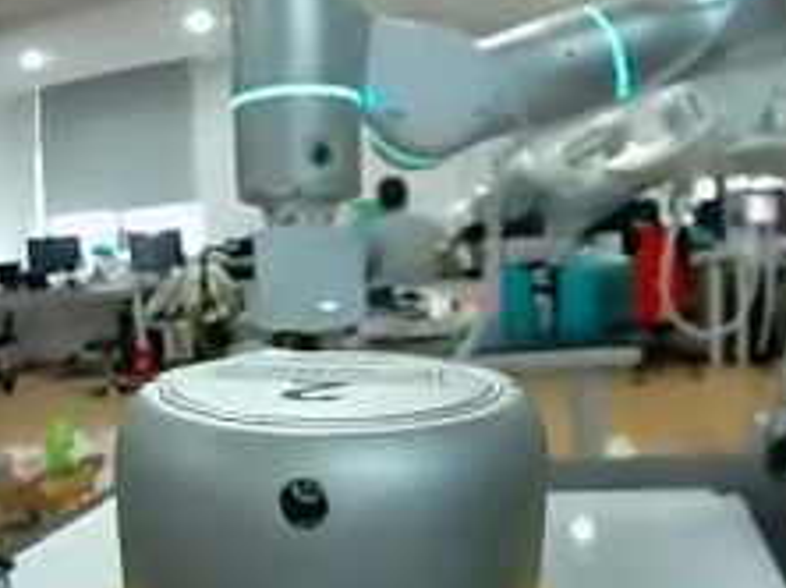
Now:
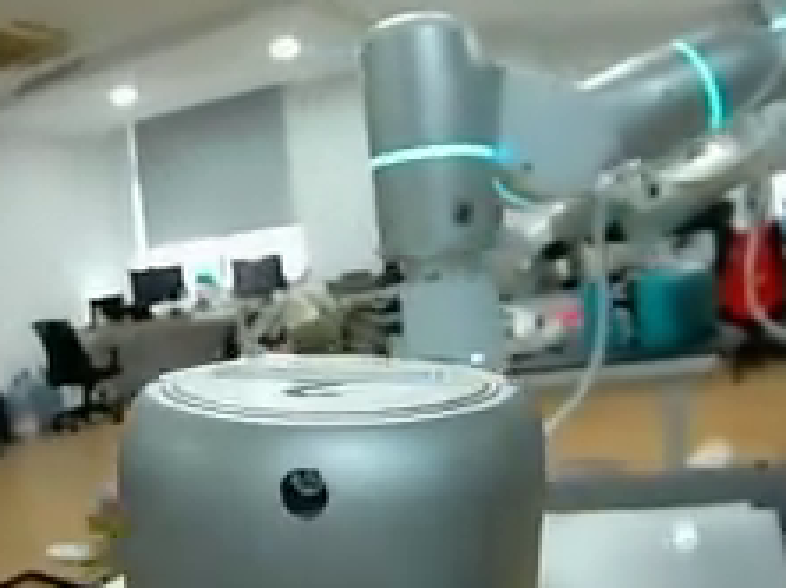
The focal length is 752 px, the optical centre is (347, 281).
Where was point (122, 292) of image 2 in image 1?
[18, 259]
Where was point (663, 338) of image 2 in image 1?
[584, 328]
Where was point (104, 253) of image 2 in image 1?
[3, 218]
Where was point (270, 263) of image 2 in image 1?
[169, 238]
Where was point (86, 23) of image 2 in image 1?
out of view
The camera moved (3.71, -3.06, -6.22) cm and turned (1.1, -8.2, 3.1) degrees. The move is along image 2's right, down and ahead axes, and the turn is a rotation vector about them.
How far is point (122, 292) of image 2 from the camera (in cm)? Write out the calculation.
In image 1: (18, 259)
Lens distortion: too large to triangulate
Depth by eye: about 605.5 cm
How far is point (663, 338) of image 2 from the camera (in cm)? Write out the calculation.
In image 1: (584, 328)
Lens distortion: too large to triangulate
Depth by eye: about 154.1 cm
